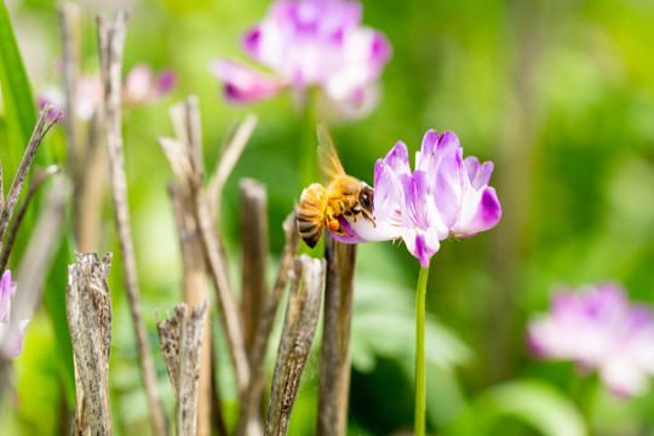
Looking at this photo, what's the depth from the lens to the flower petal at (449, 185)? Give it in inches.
4.5 inches or so.
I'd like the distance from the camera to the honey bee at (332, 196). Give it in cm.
13.0 centimetres or so.
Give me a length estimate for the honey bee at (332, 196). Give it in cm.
I make the honey bee at (332, 196) about 1.4 centimetres.
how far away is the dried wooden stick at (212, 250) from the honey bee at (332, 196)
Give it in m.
0.020 metres or so.
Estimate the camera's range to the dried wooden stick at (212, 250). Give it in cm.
14.2 centimetres or so.
